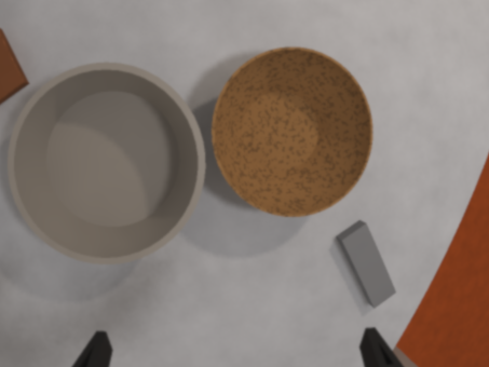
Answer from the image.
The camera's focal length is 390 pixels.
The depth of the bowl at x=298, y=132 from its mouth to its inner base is 3.7 cm.
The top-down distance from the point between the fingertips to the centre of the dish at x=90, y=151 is 7.8 cm.
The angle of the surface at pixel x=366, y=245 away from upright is 90 degrees.
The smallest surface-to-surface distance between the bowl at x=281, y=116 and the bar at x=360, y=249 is 5.2 cm.
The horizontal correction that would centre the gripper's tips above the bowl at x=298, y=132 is 9.5 cm.
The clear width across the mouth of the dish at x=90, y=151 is 11.7 cm.
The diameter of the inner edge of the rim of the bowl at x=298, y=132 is 10.9 cm.
